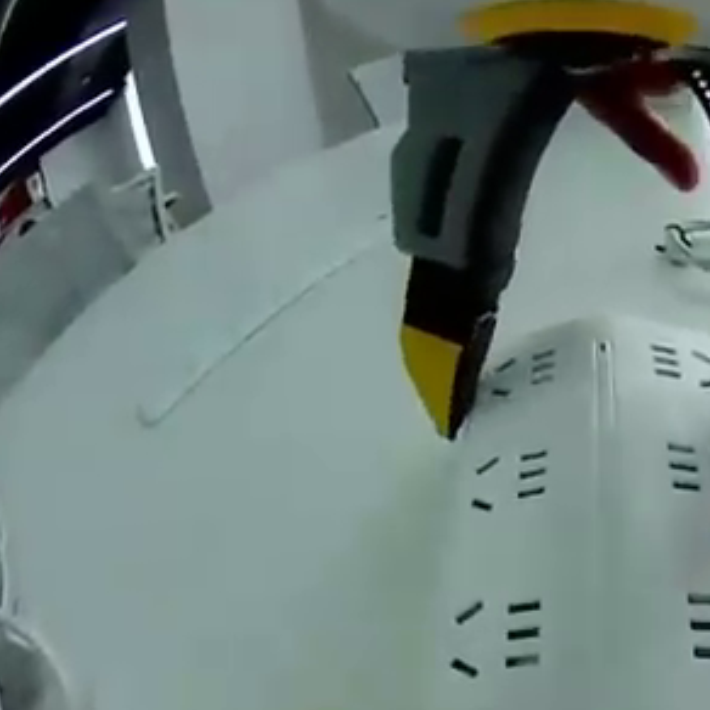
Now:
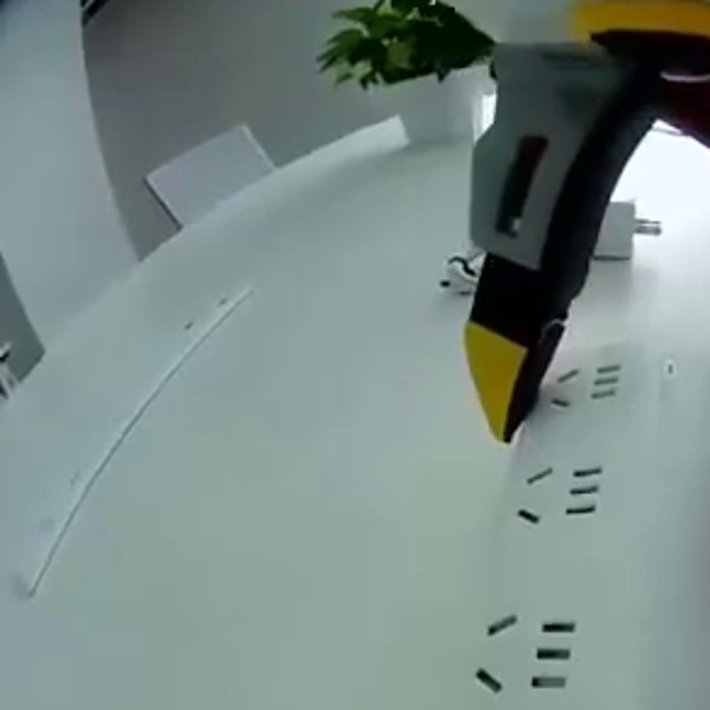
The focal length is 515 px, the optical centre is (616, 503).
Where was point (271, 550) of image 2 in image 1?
[433, 453]
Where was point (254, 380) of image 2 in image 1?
hidden
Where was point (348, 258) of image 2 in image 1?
[559, 195]
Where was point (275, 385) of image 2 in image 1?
hidden
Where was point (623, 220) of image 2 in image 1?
out of view
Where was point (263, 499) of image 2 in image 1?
hidden
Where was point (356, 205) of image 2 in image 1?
[569, 146]
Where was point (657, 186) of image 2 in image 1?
out of view
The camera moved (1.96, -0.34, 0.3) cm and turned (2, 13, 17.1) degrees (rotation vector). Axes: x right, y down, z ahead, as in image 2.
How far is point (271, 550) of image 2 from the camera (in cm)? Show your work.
Same point in image 1: (433, 453)
Lens distortion: too large to triangulate
Depth ≈ 15.8 cm
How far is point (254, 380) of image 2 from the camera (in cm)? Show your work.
Same point in image 1: hidden, so can't triangulate
Depth ≈ 22.8 cm
